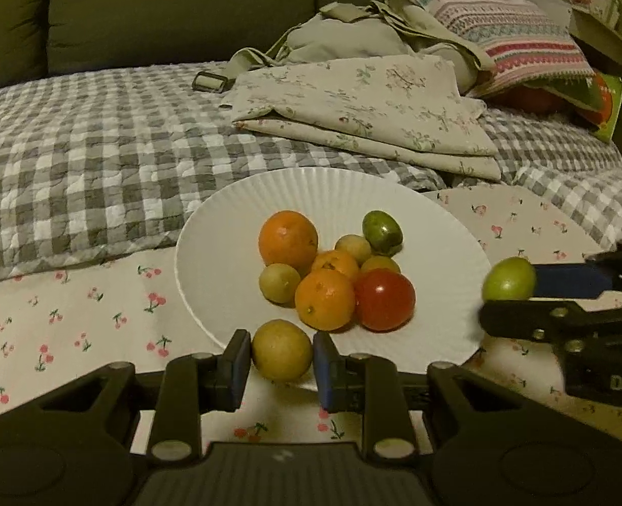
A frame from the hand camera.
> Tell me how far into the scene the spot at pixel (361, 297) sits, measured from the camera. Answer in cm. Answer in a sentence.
It's 21.8 cm away.
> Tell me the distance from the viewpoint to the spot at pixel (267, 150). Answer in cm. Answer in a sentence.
I'd estimate 32.7 cm.
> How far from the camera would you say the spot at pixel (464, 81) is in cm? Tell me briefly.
Roughly 49.2 cm.
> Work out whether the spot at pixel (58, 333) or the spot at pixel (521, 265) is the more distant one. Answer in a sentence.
My answer is the spot at pixel (58, 333).
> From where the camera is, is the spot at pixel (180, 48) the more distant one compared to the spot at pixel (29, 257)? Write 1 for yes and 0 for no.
1
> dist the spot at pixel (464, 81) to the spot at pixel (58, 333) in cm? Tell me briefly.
Around 58.1 cm.
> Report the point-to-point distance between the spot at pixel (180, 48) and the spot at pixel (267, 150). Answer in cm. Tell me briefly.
Estimated: 46.2 cm.
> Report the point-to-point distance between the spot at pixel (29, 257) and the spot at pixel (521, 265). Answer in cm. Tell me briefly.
Around 32.6 cm, point to point.
